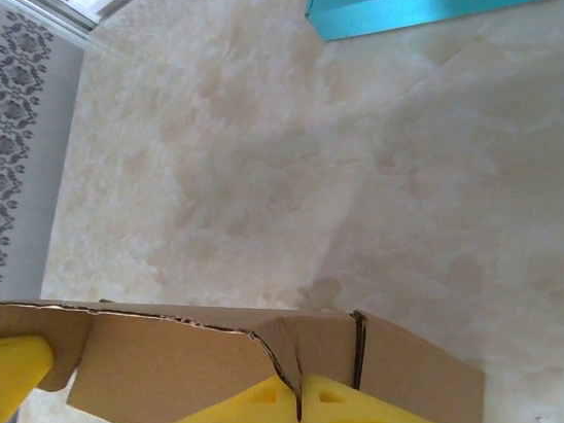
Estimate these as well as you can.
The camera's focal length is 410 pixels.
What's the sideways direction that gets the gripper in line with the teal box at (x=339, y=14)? right
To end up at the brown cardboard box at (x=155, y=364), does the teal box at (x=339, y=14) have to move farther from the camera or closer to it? closer
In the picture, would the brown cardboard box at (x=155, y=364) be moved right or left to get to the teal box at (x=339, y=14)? right
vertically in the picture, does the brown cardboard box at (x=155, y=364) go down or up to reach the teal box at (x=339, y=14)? up
